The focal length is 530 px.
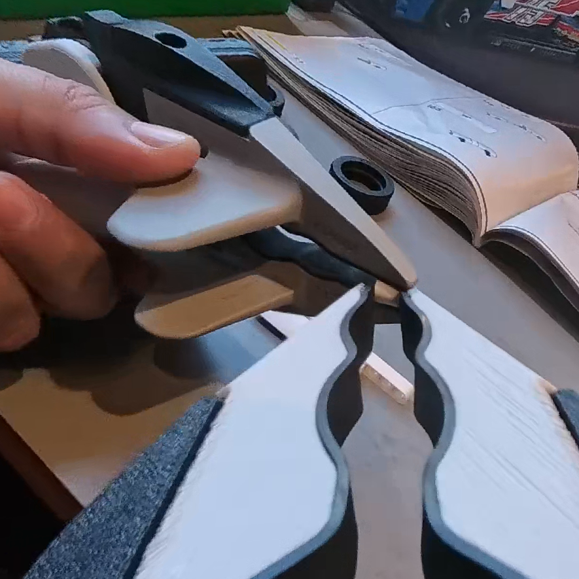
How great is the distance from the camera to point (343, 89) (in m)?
0.412

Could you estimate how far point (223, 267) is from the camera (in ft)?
0.593

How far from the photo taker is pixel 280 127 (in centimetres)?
16.3

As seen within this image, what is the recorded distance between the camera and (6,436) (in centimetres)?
18.7

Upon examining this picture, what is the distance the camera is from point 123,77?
182 millimetres

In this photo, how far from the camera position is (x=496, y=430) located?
8.1 centimetres
